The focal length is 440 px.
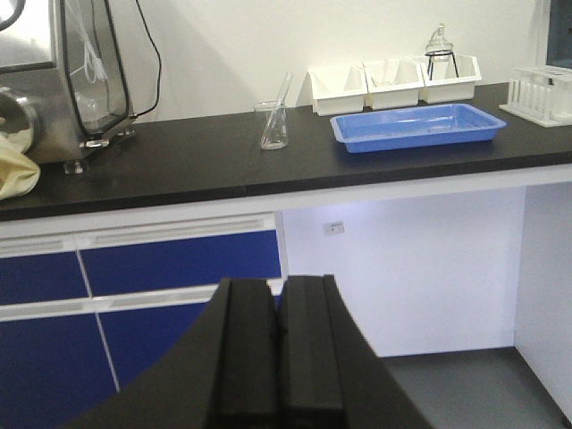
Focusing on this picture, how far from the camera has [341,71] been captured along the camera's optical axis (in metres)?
1.443

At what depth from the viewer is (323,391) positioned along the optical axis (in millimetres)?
74

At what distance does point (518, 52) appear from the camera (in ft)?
4.658

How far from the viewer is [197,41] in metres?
1.426

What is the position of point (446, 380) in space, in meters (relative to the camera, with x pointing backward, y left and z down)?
(-1.300, -0.500, 0.532)

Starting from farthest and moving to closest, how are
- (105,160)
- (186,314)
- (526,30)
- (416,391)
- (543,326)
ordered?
(526,30) → (416,391) → (543,326) → (105,160) → (186,314)

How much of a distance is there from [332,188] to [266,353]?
0.726 metres

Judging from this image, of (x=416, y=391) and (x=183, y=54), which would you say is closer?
(x=416, y=391)

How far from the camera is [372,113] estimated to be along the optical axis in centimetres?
109.2

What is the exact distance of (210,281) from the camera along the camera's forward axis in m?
0.893

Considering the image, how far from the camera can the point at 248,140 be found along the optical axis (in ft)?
3.647

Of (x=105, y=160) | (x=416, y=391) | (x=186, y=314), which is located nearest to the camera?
(x=186, y=314)

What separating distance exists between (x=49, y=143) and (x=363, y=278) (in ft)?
2.926

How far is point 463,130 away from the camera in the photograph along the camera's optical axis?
854 millimetres

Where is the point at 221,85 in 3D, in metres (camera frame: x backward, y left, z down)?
(-1.475, 0.181, -0.380)

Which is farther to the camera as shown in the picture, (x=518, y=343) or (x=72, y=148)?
(x=518, y=343)

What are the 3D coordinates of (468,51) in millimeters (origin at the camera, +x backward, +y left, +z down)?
(-1422, -622, -474)

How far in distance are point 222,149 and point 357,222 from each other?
17.34 inches

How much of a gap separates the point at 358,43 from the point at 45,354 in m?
1.222

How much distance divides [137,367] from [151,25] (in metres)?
1.028

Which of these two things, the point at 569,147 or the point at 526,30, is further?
the point at 526,30

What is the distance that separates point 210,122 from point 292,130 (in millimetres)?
351

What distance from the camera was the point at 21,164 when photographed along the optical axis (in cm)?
87.2
